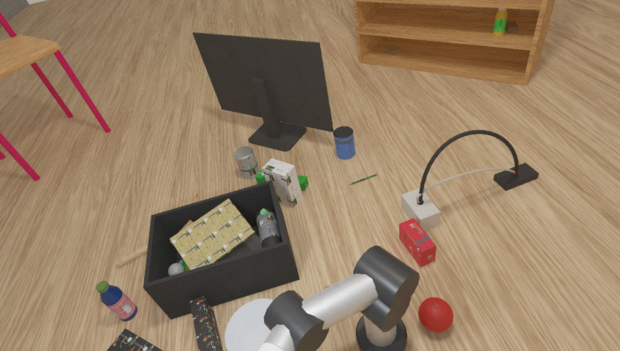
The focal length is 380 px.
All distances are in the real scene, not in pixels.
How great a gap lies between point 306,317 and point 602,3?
2.357 m

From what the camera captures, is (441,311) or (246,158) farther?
(246,158)

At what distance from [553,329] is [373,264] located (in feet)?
1.599

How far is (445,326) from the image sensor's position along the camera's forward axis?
0.875 m

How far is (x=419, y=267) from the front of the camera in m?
1.054

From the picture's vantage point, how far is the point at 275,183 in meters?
1.259

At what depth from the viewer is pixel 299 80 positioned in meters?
1.348

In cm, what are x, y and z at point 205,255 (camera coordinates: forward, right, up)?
(103.8, -28.6, -22.0)

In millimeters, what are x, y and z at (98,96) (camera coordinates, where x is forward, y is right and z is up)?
(2239, -1256, 471)

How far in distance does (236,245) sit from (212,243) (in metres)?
0.068

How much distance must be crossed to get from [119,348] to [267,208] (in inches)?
22.01

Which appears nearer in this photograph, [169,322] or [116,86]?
[169,322]

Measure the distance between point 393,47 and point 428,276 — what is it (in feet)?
4.379

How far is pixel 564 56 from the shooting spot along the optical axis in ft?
5.596

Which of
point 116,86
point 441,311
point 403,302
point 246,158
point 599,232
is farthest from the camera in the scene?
point 116,86

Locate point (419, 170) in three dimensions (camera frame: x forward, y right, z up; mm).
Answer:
(1331, 385, 17)

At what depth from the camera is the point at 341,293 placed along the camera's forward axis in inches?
29.52

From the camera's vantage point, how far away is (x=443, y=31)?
1709 mm

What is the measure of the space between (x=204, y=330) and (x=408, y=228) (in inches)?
23.73

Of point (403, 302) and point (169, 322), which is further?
point (169, 322)

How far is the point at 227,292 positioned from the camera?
3.436 feet

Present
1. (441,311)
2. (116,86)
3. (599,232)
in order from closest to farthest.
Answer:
(441,311)
(599,232)
(116,86)

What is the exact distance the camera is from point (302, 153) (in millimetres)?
1515
